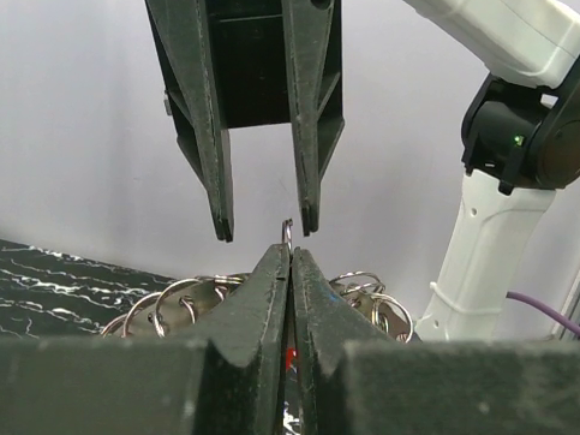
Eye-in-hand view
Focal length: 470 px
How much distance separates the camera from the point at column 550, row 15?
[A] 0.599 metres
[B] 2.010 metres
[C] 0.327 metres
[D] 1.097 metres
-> C
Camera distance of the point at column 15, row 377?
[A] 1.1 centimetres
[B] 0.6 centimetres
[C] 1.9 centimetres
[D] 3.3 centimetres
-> D
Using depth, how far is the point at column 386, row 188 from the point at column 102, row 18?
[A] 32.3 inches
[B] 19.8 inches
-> B
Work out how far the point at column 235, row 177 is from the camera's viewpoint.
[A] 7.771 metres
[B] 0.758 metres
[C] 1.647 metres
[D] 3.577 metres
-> B
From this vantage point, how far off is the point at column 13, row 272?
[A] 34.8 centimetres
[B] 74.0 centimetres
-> B
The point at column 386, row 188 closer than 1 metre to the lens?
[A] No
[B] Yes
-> B
